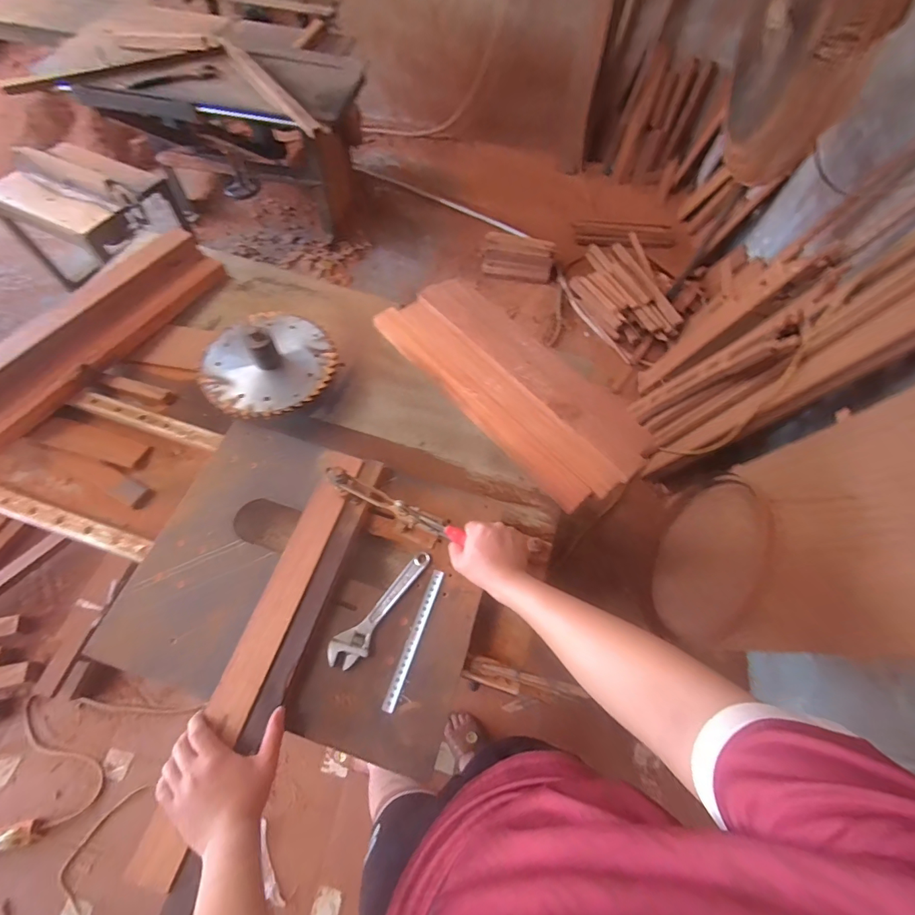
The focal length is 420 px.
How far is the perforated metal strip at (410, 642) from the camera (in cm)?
61.5
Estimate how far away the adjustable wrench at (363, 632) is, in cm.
62.4
